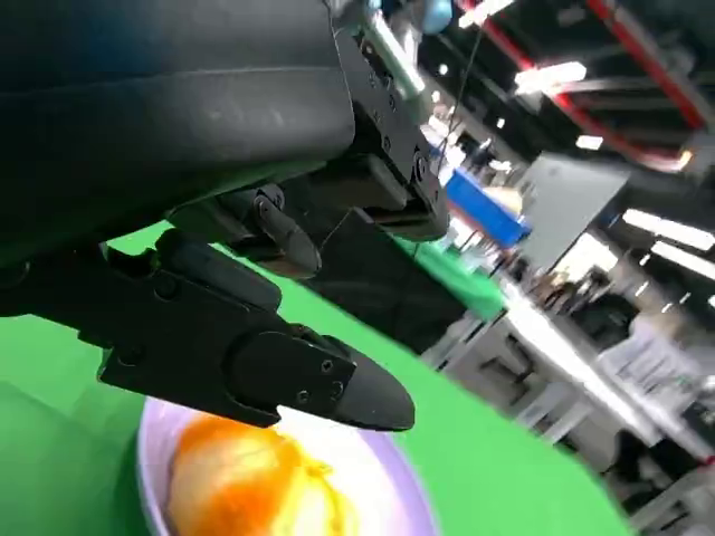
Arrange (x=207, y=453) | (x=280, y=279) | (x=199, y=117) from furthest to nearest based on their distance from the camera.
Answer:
(x=280, y=279) > (x=207, y=453) > (x=199, y=117)

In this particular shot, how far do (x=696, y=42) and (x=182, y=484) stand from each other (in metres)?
5.029

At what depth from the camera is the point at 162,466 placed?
0.213 m

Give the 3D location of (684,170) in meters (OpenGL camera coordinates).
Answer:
(3.425, 1.067, -4.646)

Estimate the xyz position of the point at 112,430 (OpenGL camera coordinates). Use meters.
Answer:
(-0.126, -0.081, -0.219)

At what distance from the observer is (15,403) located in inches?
7.80

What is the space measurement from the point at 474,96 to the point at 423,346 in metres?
5.592

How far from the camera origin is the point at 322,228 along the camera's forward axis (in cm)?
96.7

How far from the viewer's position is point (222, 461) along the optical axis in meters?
0.197

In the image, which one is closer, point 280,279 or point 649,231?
point 280,279

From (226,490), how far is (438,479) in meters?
0.249

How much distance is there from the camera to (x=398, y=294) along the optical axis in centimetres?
103.0

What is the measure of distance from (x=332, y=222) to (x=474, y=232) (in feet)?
1.244

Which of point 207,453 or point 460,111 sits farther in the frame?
point 460,111

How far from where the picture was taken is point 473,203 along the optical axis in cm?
109.3

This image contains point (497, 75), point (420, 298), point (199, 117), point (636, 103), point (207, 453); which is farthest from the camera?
point (497, 75)

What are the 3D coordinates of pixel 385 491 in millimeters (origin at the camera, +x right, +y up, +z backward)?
(16, -155, -304)

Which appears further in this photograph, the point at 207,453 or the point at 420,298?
the point at 420,298

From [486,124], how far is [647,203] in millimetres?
2256

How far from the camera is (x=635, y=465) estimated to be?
2.696 meters

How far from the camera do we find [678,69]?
3.822 metres

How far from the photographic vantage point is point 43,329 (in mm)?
241

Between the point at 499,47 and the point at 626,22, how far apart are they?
7.051 ft
